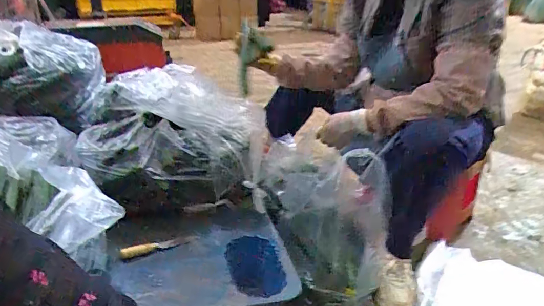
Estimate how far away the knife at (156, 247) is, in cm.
97.1
